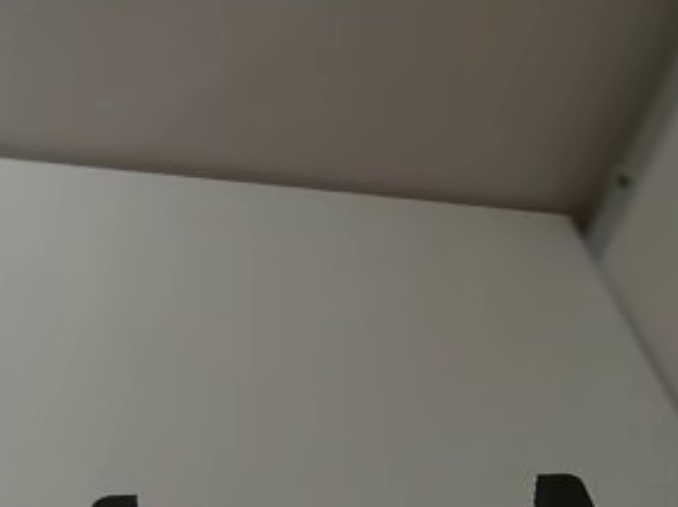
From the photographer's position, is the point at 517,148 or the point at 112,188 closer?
the point at 112,188

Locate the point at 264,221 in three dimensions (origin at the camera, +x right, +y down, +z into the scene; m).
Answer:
(-0.042, -0.018, 0.521)

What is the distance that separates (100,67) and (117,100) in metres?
0.021

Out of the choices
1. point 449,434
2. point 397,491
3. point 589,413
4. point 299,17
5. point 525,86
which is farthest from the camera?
point 525,86

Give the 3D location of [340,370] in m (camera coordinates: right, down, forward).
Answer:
(0.000, 0.056, 0.444)

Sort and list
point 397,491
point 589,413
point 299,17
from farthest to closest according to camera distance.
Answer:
1. point 299,17
2. point 589,413
3. point 397,491

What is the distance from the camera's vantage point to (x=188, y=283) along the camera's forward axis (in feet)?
1.534

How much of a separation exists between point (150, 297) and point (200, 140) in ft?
0.379

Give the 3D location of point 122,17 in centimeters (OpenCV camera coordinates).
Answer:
(-11.1, -12.1, 47.7)

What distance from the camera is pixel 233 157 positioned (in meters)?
0.539

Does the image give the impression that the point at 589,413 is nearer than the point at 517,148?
Yes

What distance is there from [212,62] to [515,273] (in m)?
0.206

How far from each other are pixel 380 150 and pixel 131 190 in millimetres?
145

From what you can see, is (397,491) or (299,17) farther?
(299,17)

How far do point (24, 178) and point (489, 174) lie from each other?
270 millimetres

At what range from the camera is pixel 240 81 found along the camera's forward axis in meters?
0.509

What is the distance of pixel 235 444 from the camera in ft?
1.297

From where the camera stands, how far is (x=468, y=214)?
574 mm

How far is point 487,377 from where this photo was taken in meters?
0.463

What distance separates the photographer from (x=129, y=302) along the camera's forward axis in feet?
1.468

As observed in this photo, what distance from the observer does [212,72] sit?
1.651ft

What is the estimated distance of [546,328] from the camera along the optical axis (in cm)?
50.4

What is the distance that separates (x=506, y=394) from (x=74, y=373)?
205 millimetres
